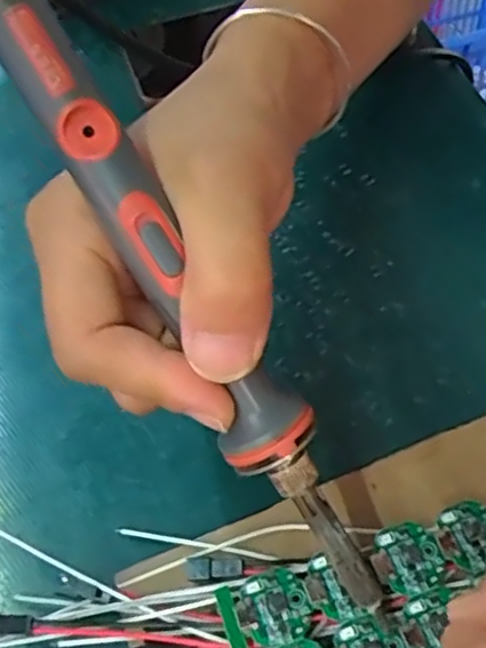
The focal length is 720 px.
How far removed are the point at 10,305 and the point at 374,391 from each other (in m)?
0.168

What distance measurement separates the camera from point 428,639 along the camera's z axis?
21.6 cm

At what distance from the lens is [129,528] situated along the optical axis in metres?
0.259

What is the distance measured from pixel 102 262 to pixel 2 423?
0.437 feet

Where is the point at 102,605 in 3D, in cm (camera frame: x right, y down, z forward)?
(-4.4, 8.9, 23.3)

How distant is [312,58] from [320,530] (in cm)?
16.3

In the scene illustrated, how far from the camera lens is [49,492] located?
27.5 cm

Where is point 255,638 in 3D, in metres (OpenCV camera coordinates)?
(0.004, 0.094, 0.218)

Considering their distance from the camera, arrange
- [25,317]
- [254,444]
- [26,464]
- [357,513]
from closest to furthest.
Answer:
[254,444], [357,513], [26,464], [25,317]

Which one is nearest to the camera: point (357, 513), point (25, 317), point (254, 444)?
point (254, 444)

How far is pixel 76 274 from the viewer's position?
0.617ft

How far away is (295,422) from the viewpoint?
193mm

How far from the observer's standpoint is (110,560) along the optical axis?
0.836 feet

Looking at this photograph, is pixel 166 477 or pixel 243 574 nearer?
pixel 243 574

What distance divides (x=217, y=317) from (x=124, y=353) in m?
0.028

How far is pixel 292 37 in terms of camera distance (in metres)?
0.247

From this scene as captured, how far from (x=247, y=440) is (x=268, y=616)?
2.56 inches

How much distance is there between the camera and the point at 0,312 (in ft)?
1.082

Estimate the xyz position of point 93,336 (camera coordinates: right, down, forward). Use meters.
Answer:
(-0.038, 0.003, 0.184)

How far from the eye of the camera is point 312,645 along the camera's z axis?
0.217 meters

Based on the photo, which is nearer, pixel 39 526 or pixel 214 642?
pixel 214 642

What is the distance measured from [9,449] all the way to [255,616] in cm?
12.3

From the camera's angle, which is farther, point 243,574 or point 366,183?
point 366,183
